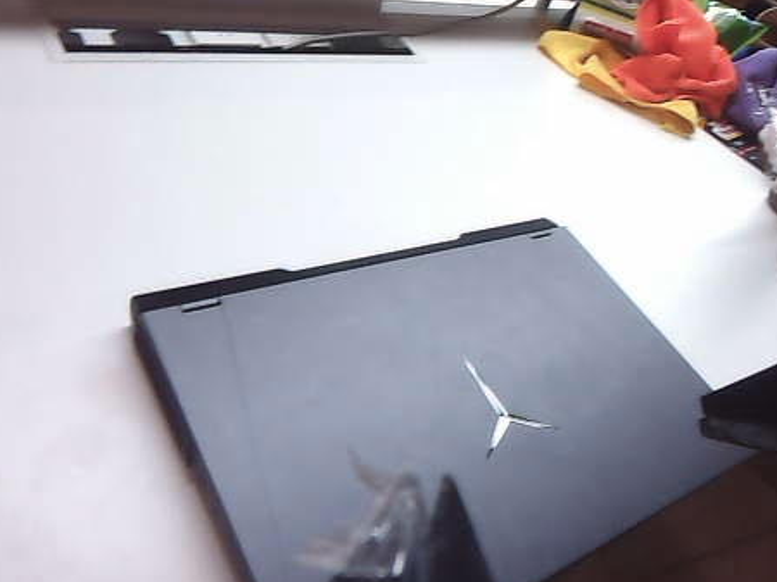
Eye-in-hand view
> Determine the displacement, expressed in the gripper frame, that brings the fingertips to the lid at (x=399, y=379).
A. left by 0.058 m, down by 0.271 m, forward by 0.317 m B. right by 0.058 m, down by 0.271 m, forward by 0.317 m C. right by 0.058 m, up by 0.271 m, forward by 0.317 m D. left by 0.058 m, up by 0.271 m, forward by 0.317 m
A
